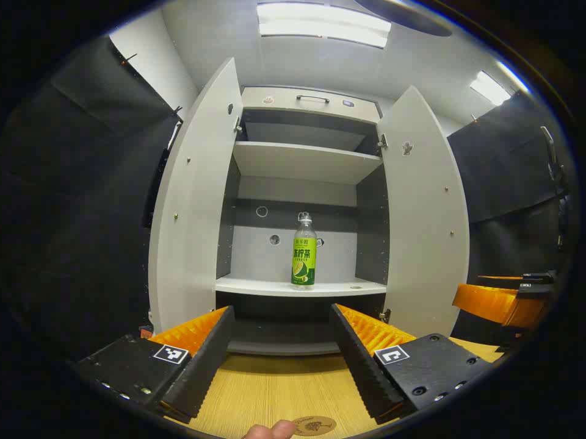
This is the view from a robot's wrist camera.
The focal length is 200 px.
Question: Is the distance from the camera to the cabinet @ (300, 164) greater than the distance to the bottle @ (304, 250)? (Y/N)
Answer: Y.

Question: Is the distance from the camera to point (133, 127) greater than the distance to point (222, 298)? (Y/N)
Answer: Y.

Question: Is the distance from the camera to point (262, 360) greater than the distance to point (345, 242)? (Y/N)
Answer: N.

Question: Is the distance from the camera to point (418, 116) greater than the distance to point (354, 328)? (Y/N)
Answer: Y.

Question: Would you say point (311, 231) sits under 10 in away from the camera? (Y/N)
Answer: N.

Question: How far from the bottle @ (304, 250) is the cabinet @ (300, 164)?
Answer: Approximately 13.3 in.

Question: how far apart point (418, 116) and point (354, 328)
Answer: Approximately 19.5 in.

